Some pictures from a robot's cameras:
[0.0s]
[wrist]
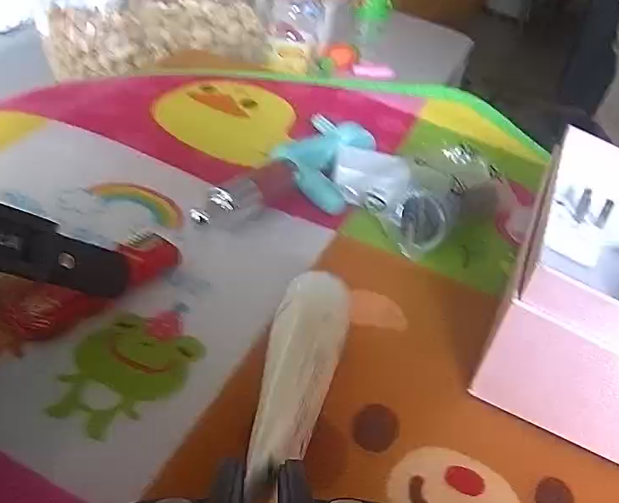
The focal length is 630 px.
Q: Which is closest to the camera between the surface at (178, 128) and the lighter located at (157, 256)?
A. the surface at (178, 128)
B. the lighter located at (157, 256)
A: B. the lighter located at (157, 256)
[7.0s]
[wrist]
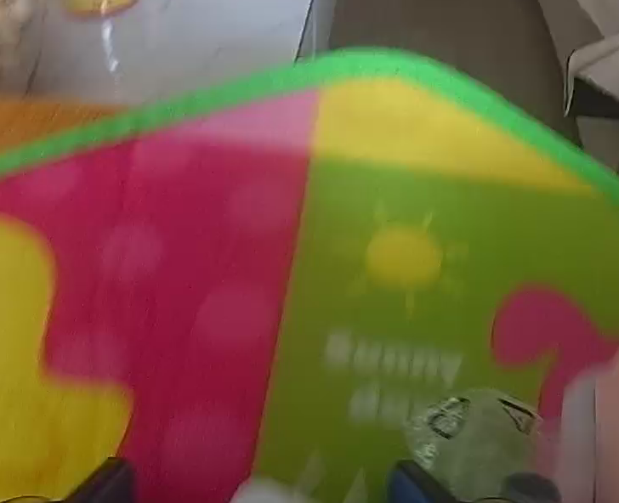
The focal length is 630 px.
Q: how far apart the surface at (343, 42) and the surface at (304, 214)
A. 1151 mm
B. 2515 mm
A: A. 1151 mm
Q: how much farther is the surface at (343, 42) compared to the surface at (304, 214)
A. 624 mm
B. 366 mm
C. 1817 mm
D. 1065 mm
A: D. 1065 mm
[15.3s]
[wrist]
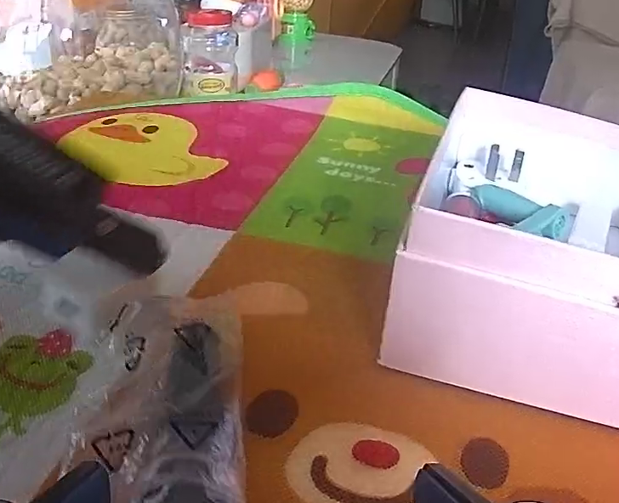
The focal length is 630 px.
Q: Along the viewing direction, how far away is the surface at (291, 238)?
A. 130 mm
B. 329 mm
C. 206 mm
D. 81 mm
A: B. 329 mm
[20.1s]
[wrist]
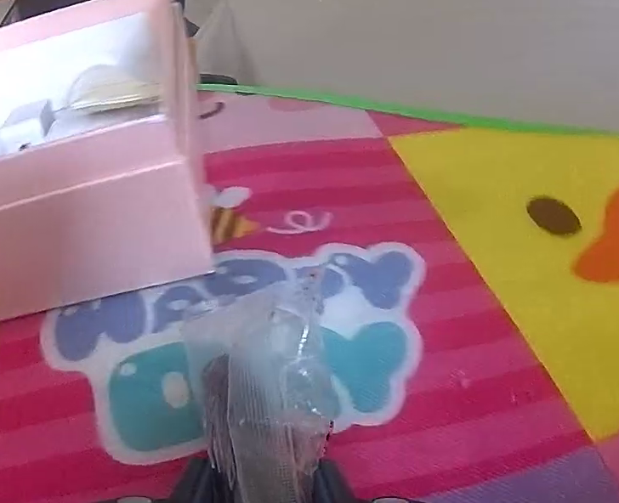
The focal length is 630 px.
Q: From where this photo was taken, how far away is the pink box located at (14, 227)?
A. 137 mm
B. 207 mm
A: B. 207 mm
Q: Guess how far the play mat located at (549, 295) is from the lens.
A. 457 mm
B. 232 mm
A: B. 232 mm
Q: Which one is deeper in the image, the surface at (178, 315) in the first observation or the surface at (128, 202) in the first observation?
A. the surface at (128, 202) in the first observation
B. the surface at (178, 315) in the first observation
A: A. the surface at (128, 202) in the first observation
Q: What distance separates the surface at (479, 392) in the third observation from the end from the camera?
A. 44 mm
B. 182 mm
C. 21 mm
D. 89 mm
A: B. 182 mm
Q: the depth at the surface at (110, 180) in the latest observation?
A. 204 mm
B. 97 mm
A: A. 204 mm
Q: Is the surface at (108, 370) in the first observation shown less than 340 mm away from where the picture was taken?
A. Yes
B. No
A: A. Yes
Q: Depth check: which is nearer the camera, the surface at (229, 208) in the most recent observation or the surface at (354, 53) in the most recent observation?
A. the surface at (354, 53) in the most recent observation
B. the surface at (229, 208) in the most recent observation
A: B. the surface at (229, 208) in the most recent observation
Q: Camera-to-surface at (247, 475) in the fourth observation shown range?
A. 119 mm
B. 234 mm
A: A. 119 mm
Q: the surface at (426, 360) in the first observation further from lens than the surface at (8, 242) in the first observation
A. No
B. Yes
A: B. Yes
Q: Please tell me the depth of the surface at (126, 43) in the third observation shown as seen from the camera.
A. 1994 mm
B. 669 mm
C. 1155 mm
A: B. 669 mm
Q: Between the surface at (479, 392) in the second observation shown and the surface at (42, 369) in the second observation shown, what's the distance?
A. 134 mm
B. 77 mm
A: A. 134 mm
